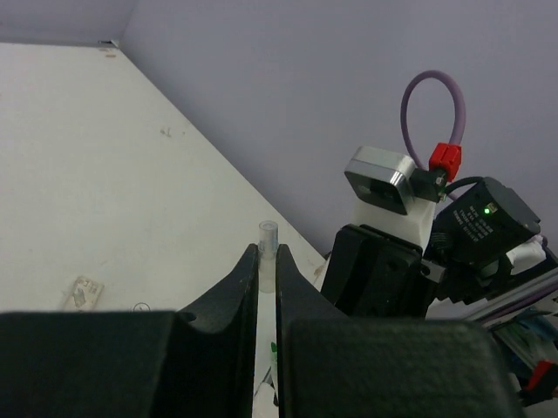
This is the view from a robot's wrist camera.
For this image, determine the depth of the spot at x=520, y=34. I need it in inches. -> 21.4 in
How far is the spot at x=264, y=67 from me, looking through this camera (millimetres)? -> 723 mm
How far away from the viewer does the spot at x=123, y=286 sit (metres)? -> 0.447 m
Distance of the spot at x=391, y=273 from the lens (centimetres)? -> 21.6 cm
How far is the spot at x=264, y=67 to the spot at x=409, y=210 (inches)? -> 23.6 in
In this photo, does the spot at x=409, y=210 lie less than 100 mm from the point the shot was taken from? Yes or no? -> no
